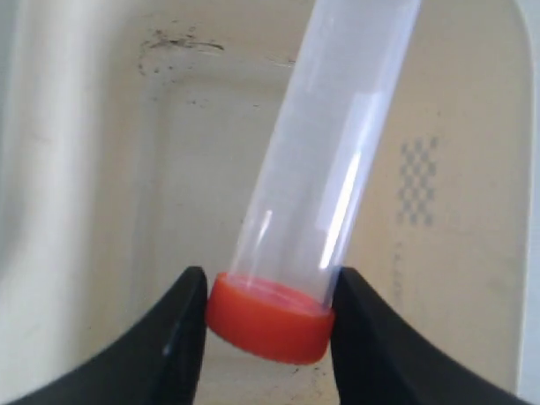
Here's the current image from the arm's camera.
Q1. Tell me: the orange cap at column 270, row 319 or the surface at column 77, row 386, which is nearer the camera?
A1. the surface at column 77, row 386

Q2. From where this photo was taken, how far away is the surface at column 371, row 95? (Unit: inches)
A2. 4.2 in

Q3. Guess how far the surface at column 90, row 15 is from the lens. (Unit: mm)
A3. 176 mm

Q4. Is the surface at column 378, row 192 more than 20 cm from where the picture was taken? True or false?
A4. true

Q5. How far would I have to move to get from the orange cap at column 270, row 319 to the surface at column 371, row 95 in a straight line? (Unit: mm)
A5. 59 mm

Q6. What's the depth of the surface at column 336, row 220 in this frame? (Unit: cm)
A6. 10.7 cm

